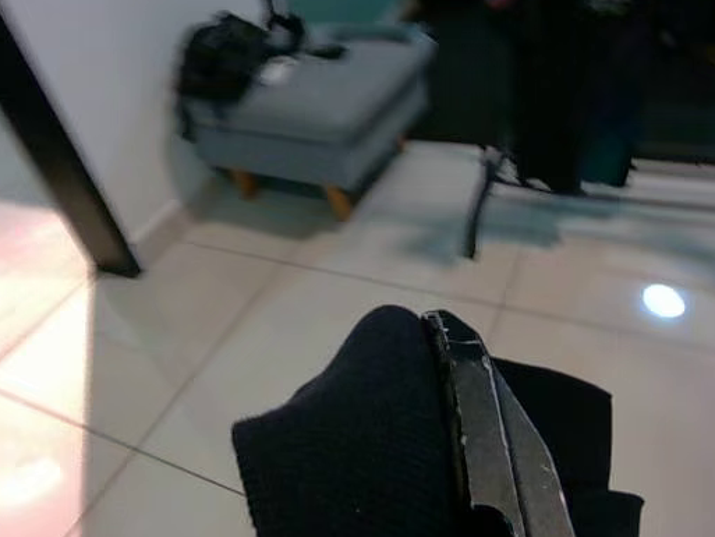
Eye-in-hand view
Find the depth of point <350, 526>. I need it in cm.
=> 6.8 cm
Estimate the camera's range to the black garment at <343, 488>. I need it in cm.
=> 7.1 cm
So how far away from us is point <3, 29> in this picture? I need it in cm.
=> 96.2 cm
